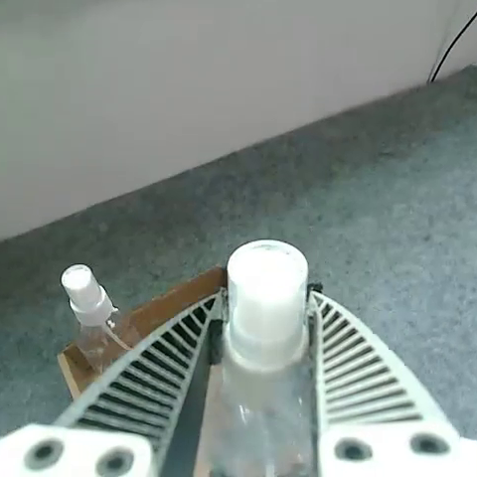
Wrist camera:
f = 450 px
Gust hitting the cardboard box near (153, 313) on its centre-facing side: would it move right or left in the photo? -> Left
Sliding the camera sideways to get the gray cloth near (418, 199) out of the shot quickest, which way should it move, right or left? -> Left
Where should a robot be, left or right of the bottle near (107, 335), to pull it away from the side edge of the picture it's nearest? -> Right
